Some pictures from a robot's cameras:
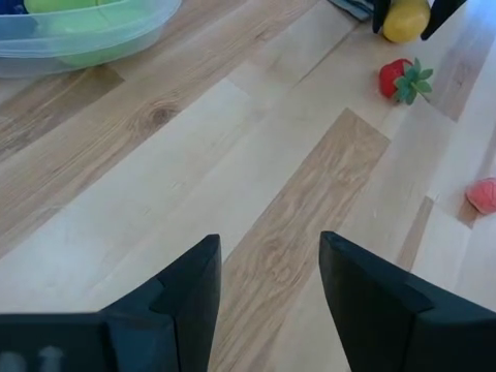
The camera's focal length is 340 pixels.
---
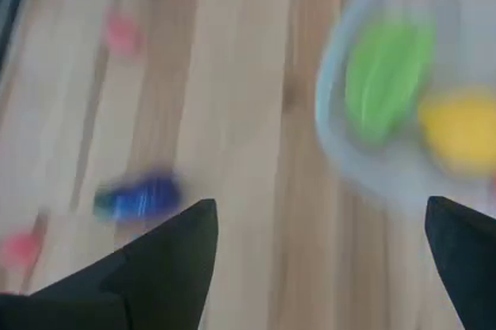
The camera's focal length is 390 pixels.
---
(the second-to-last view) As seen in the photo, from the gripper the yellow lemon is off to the right.
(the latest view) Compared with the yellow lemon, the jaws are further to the left in the image.
